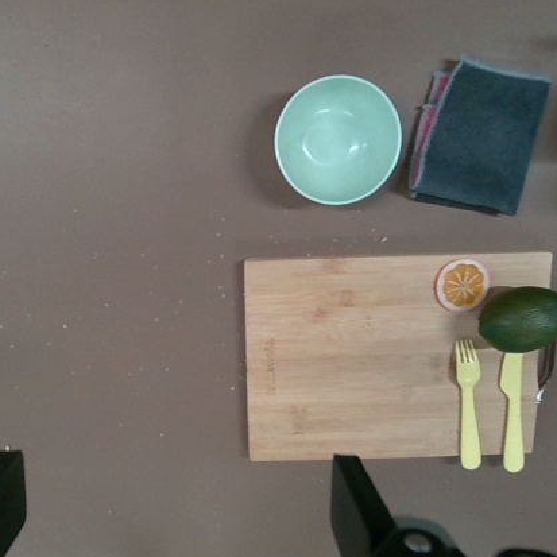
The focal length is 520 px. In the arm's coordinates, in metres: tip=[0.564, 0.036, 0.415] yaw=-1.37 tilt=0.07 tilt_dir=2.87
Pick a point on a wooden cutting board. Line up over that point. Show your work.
Wooden cutting board: at (351, 335)
Going straight down, the gripper lands at: (216, 262)
Error right in the picture ≈ 0.146 m
Error up in the picture ≈ -0.080 m
Picture right, in the arm's axes = (cos(yaw), sin(yaw)) = (cos(-1.37), sin(-1.37)) = (0.199, -0.980)
Picture up, in the arm's axes = (-sin(yaw), cos(yaw)) = (0.980, 0.199)
Move = error right × picture right + error up × picture up = 0.146 × (0.199, -0.980) + (-0.080) × (0.980, 0.199) = (-0.049, -0.159) m
Goal = tip + move = (0.564, 0.036) + (-0.049, -0.159) = (0.515, -0.123) m
Distance to move = √((-0.049)² + (-0.159)²) = 0.166 m
Lined up before moving (within 0.02 m)? 0.166 ≥ 0.02, so no
